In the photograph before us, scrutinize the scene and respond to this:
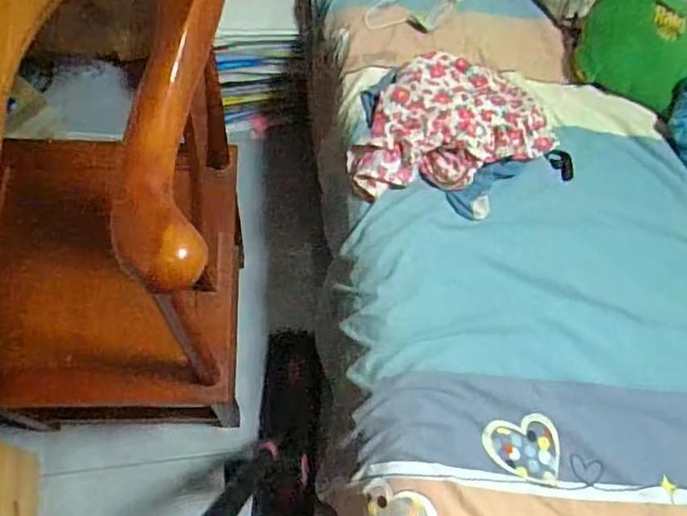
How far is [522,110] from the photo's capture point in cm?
104.6

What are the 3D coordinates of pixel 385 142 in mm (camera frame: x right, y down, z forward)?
(71, -193, 1021)

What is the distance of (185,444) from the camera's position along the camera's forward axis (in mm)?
1370

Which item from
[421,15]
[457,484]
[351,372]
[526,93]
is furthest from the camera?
[421,15]

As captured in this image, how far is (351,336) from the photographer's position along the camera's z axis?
0.987 meters

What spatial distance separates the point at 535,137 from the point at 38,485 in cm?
119.9

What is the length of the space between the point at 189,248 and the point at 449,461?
67.0 cm

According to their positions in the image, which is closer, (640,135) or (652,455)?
(652,455)

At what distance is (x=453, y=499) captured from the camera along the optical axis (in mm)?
869

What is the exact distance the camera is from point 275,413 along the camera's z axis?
55.29 inches

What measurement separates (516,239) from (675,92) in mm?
386

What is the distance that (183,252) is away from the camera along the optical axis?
35.6cm

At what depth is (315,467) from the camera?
130.8cm

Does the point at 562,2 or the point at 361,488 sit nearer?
the point at 361,488

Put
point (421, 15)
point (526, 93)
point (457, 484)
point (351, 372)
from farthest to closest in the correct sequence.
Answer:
point (421, 15)
point (526, 93)
point (351, 372)
point (457, 484)

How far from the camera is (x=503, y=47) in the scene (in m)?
1.233

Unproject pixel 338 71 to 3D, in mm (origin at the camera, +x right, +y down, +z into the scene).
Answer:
(-10, -356, 1166)

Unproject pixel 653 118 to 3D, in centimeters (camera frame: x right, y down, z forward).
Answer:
(54.7, -24.7, 107.9)

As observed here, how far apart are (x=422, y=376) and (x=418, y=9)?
70.9cm

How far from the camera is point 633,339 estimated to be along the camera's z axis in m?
1.075

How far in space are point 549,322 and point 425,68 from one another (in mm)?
492

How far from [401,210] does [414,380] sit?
28.1cm

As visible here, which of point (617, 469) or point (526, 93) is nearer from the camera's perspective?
point (617, 469)
